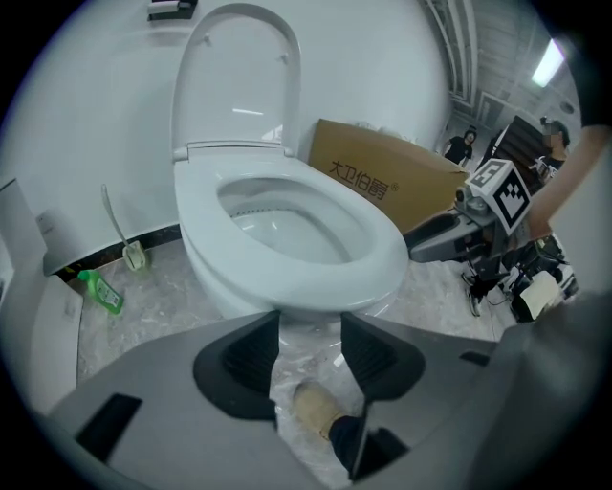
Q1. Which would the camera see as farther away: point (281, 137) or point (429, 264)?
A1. point (429, 264)

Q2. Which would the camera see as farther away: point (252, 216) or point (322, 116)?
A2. point (322, 116)

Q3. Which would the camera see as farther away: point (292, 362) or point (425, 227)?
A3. point (292, 362)

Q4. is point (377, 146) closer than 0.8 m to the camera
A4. Yes.

